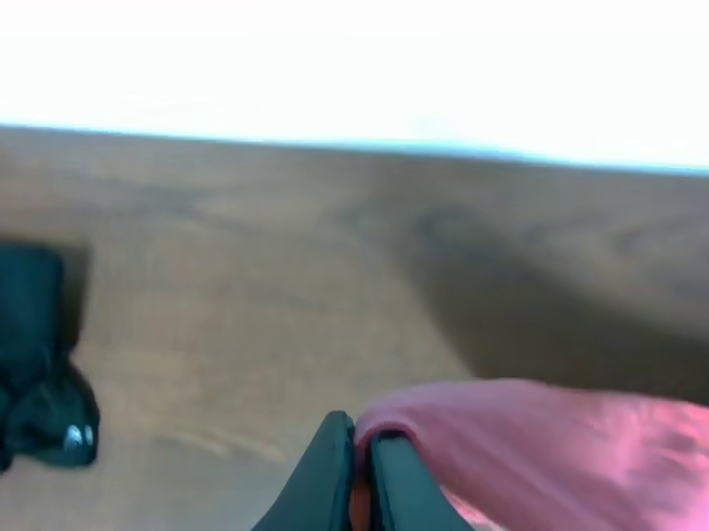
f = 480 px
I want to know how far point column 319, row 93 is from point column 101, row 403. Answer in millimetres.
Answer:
Best guess: 379 millimetres.
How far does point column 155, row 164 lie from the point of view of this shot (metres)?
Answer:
0.579 metres or so.
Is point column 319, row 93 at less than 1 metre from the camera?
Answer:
yes
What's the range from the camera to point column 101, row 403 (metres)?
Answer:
Point column 101, row 403 sits about 0.463 metres away.
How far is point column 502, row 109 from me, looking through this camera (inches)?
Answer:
It's about 19.1 inches away.
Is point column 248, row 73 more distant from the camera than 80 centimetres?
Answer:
no
